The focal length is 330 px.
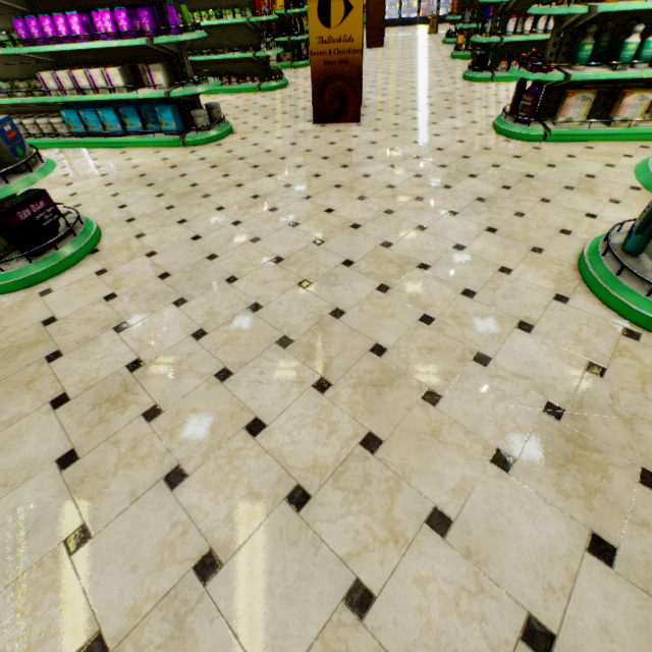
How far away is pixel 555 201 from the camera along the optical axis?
3.31m

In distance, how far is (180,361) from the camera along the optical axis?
2.14 metres

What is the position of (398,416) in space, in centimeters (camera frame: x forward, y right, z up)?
(177, 39, -49)

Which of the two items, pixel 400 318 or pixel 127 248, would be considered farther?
pixel 127 248

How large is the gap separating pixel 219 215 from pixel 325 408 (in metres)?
2.67

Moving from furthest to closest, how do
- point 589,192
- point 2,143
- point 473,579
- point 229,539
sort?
point 589,192 → point 2,143 → point 229,539 → point 473,579

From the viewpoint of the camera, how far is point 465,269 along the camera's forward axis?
8.62ft

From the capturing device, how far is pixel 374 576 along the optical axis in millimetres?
1292

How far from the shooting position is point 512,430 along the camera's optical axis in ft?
5.48

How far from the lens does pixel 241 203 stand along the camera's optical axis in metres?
3.75

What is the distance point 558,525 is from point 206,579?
1477 millimetres

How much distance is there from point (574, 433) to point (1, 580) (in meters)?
2.67

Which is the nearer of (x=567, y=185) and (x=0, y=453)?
(x=0, y=453)

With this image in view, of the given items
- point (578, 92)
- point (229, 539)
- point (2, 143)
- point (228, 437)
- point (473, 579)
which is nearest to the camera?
point (473, 579)

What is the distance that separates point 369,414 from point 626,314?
184 centimetres

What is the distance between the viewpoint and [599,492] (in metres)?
1.45

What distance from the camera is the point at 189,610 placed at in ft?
4.11

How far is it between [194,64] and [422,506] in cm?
1098

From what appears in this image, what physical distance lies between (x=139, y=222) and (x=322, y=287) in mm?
2398

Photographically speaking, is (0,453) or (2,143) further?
(2,143)

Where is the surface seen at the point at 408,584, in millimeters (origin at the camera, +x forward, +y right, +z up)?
(1269, 319, -1005)

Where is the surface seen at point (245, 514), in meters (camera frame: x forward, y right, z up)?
(1.48, -0.37, -0.86)

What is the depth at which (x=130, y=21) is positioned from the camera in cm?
442
